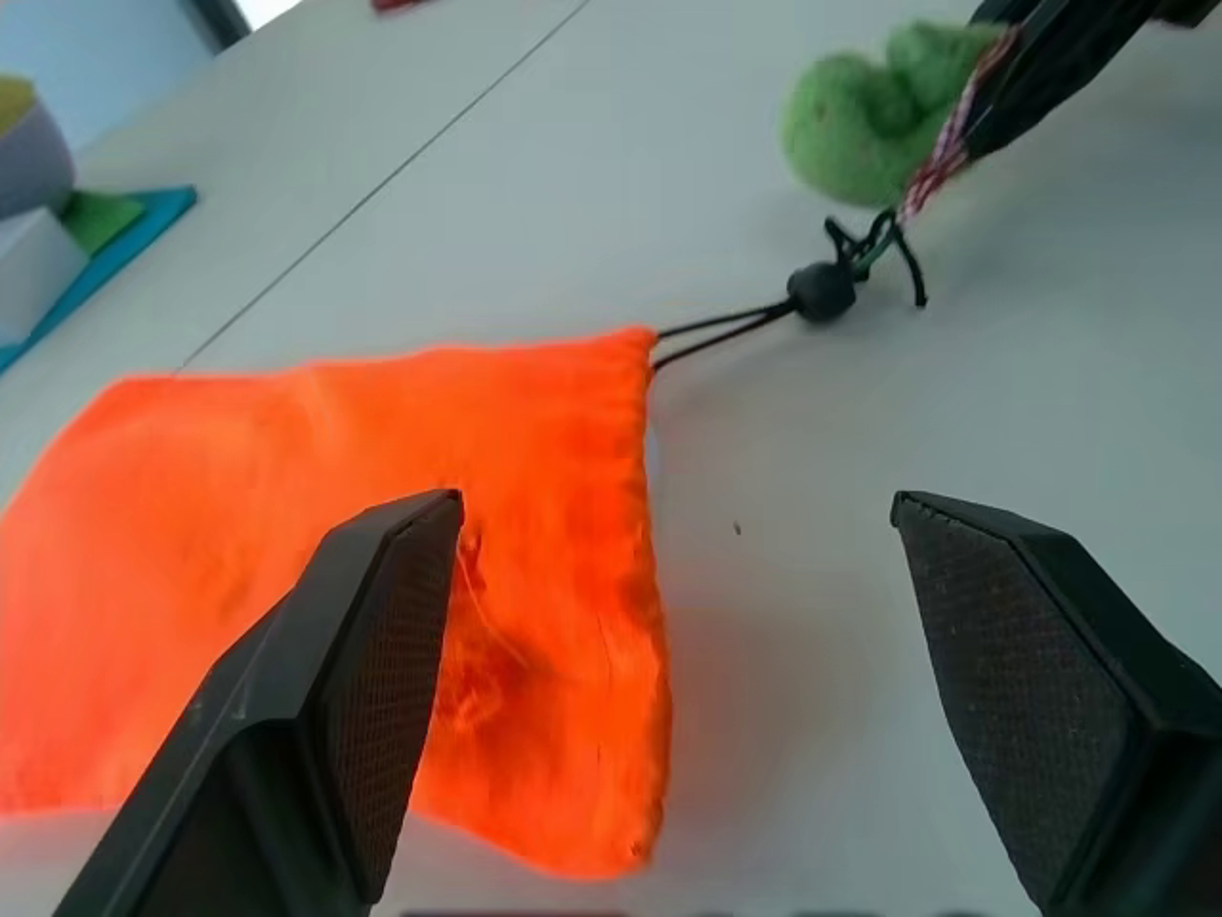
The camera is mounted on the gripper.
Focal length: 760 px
[INFO] the small black bead_width (inches): 0.7
[INFO] the orange fabric camera distance (inches): 7.9
